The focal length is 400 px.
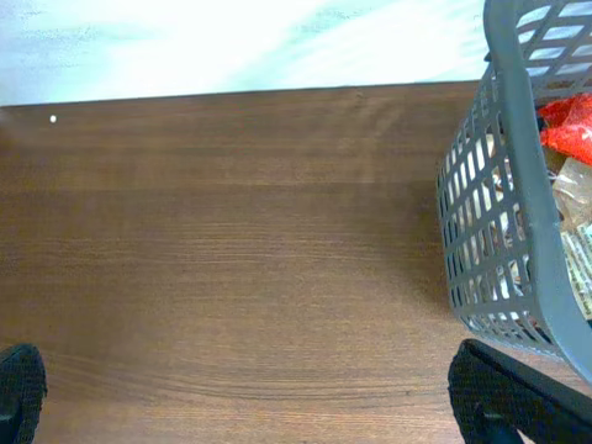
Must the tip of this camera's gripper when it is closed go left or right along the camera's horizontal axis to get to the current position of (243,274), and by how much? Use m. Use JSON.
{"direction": "left", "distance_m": 0.057}

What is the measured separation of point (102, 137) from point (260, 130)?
0.235 m

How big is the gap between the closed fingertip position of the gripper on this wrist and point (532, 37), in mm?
370

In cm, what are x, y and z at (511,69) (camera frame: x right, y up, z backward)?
(13.1, 9.3, -25.7)

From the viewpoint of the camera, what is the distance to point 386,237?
0.518m

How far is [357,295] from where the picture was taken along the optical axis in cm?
49.8

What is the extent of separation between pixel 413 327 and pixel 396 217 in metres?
0.136

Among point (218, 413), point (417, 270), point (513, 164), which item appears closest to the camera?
point (513, 164)

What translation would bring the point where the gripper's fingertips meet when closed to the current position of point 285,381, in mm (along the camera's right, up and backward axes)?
(-3, -154, -375)

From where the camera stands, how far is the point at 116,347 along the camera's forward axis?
0.482 meters

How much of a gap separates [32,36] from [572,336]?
0.592m

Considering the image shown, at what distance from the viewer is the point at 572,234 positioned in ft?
1.418

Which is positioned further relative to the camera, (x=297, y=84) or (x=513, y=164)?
(x=297, y=84)

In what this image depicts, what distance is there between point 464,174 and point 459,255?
0.082 m

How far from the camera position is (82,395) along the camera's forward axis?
0.466 metres

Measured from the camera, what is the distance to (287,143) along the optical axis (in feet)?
1.833

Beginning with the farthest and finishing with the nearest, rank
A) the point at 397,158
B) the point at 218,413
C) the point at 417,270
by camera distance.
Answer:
the point at 397,158 → the point at 417,270 → the point at 218,413

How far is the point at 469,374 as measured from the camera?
0.091 m

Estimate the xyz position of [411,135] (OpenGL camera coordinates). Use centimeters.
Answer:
(15.4, 11.8, -55.9)

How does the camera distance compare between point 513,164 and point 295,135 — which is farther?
point 295,135

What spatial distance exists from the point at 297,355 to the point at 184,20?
1.351 feet

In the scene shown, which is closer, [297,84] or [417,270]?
[417,270]

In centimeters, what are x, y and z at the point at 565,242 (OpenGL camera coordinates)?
(27.5, -2.1, -43.6)

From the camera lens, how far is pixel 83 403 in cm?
46.3

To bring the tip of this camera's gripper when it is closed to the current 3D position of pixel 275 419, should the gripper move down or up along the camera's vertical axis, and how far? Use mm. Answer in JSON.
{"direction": "down", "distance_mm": 194}

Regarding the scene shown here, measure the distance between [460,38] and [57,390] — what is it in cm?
65.6

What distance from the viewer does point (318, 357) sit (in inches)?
18.78
